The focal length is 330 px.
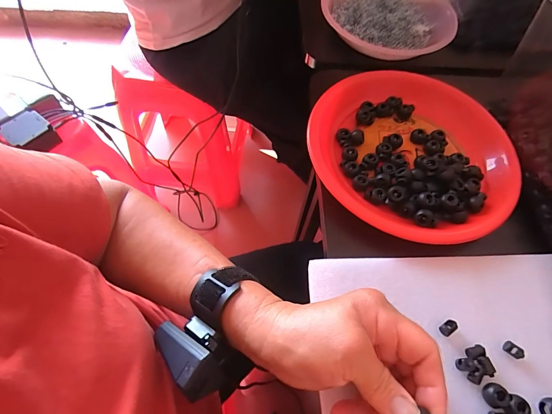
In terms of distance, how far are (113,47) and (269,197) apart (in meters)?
1.035

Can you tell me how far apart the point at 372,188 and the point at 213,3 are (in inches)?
20.71

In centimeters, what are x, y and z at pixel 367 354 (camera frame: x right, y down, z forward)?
(5.6, 9.2, 20.3)

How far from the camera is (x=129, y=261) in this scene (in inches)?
11.87

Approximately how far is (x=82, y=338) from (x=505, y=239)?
0.391 m

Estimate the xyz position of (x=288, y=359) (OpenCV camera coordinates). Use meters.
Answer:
(0.008, 0.100, 0.215)

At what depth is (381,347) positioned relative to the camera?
21.9 centimetres

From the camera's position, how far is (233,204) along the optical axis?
3.909 ft

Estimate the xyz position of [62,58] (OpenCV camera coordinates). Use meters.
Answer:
(-1.013, -0.703, 1.552)

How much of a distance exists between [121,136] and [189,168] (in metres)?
0.225

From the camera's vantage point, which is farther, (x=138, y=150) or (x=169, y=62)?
(x=138, y=150)

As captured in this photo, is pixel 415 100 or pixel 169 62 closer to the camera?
pixel 415 100

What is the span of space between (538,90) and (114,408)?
0.560 metres

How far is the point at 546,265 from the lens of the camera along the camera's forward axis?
31.9cm

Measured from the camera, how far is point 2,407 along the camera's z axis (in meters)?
0.154

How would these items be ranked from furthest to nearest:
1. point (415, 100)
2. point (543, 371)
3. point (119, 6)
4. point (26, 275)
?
1. point (119, 6)
2. point (415, 100)
3. point (543, 371)
4. point (26, 275)

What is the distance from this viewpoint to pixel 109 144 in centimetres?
83.3

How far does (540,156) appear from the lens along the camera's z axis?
356mm

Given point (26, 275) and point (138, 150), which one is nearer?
point (26, 275)

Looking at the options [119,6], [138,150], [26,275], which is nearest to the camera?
[26,275]

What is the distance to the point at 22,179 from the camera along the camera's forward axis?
9.02 inches

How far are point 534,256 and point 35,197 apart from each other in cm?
43.9

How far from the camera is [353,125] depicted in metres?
0.404
